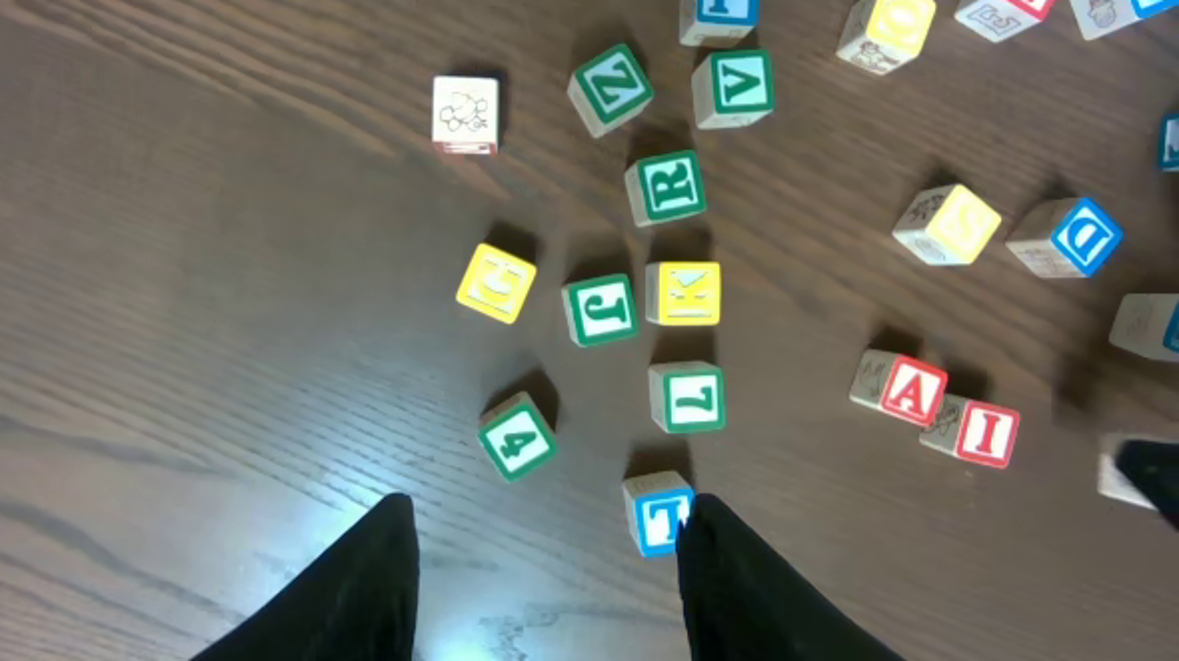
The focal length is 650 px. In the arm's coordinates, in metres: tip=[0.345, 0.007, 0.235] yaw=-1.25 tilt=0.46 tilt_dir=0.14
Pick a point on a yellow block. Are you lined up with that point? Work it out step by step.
Yellow block: pixel (492, 288)
Going straight down, the gripper lands at: (499, 365)
Gap right in the image ≈ -0.005 m
Gap up in the image ≈ 0.040 m
Image right, in the arm's axes = (cos(yaw), sin(yaw)) = (cos(-1.25), sin(-1.25)) = (0.315, -0.949)
Image up, in the arm's axes = (-sin(yaw), cos(yaw)) = (0.949, 0.315)
Move = gap right * image right + gap up * image up = -0.005 * (0.315, -0.949) + 0.040 * (0.949, 0.315) = (0.036, 0.017) m
Target = tip + move = (0.345, 0.007) + (0.036, 0.017) = (0.381, 0.024) m
Distance to move = sqrt(0.036^2 + 0.017^2) = 0.040 m
Lined up (within 0.02 m)? 0.040 >= 0.02, so no
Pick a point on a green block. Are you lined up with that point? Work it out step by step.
Green block: pixel (600, 304)
Going straight down, the gripper lands at: (499, 365)
Gap right in the image ≈ 0.046 m
Gap up in the image ≈ 0.032 m
Image right, in the arm's axes = (cos(yaw), sin(yaw)) = (cos(-1.25), sin(-1.25)) = (0.315, -0.949)
Image up, in the arm's axes = (-sin(yaw), cos(yaw)) = (0.949, 0.315)
Move = gap right * image right + gap up * image up = 0.046 * (0.315, -0.949) + 0.032 * (0.949, 0.315) = (0.045, -0.034) m
Target = tip + move = (0.345, 0.007) + (0.045, -0.034) = (0.390, -0.027) m
Distance to move = sqrt(0.045^2 + (-0.034)^2) = 0.056 m
Lined up (within 0.02 m)? 0.056 >= 0.02, so no
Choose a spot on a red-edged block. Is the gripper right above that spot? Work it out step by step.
Red-edged block: pixel (914, 388)
Going straight down, the gripper lands at: (499, 365)
Gap right in the image ≈ 0.206 m
Gap up in the image ≈ -0.008 m
Image right, in the arm's axes = (cos(yaw), sin(yaw)) = (cos(-1.25), sin(-1.25)) = (0.315, -0.949)
Image up, in the arm's axes = (-sin(yaw), cos(yaw)) = (0.949, 0.315)
Move = gap right * image right + gap up * image up = 0.206 * (0.315, -0.949) + (-0.008) * (0.949, 0.315) = (0.057, -0.198) m
Target = tip + move = (0.345, 0.007) + (0.057, -0.198) = (0.402, -0.191) m
Distance to move = sqrt(0.057^2 + (-0.198)^2) = 0.206 m
Lined up (within 0.02 m)? 0.206 >= 0.02, so no
